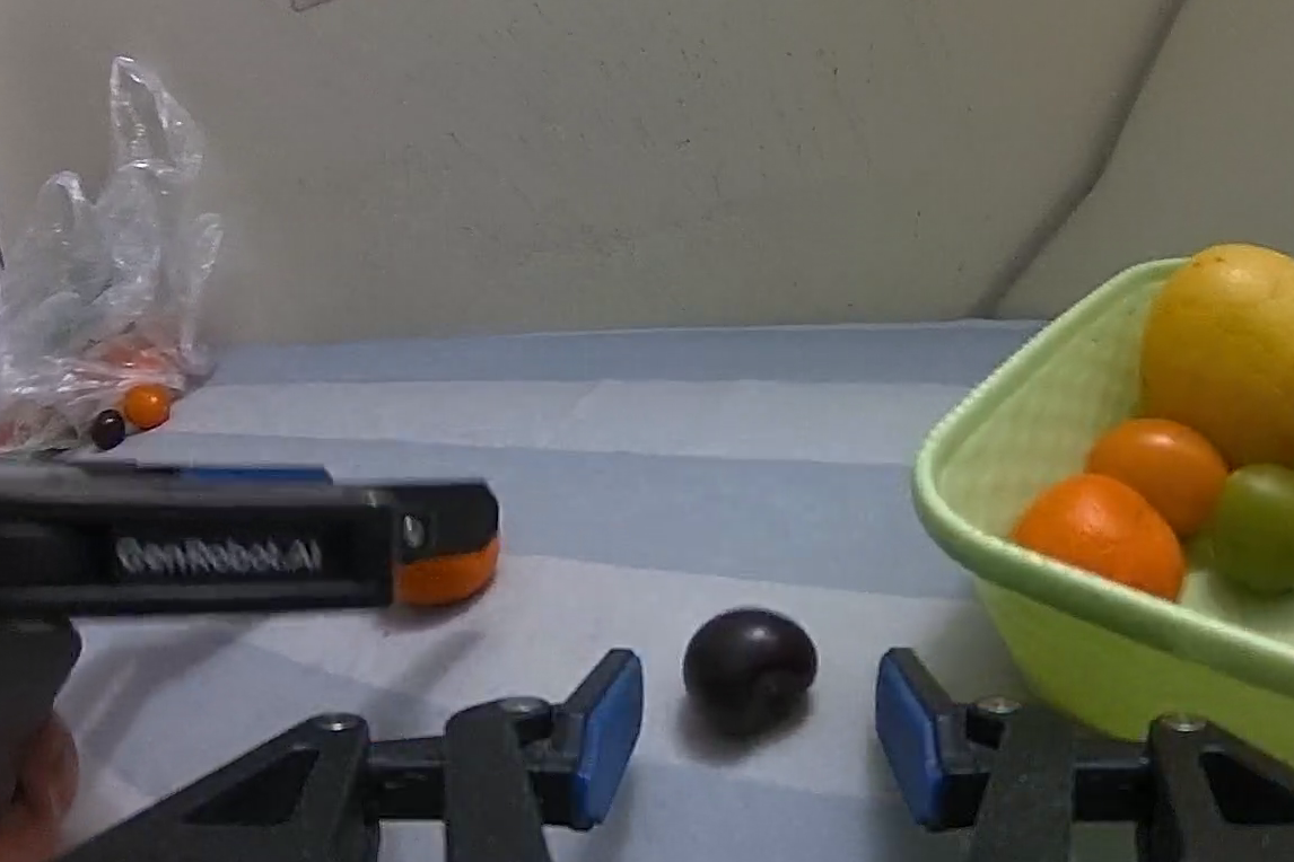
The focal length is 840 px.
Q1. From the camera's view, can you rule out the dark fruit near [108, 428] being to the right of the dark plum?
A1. yes

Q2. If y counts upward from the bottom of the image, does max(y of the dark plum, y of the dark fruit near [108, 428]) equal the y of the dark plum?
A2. no

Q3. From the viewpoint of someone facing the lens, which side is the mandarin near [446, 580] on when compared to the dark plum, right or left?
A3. right

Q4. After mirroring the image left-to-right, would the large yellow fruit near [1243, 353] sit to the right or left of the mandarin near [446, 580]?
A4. left

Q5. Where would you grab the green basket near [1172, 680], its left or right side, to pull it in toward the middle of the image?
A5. left

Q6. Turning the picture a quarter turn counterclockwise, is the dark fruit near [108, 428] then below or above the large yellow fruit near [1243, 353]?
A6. below

